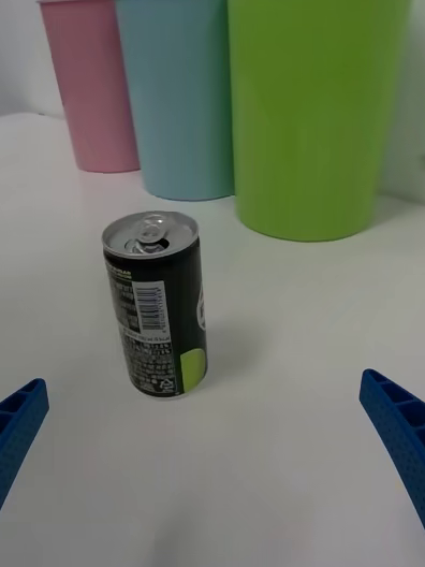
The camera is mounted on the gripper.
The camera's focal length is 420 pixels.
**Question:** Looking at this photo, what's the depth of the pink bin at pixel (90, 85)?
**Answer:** 53.9 cm

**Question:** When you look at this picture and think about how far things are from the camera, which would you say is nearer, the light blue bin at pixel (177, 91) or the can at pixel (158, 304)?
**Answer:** the can

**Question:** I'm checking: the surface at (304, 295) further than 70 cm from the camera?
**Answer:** no

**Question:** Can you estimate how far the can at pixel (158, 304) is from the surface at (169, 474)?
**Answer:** 8.8 cm

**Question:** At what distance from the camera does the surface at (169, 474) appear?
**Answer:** 22.2 cm

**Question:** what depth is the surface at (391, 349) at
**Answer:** 29.2 cm

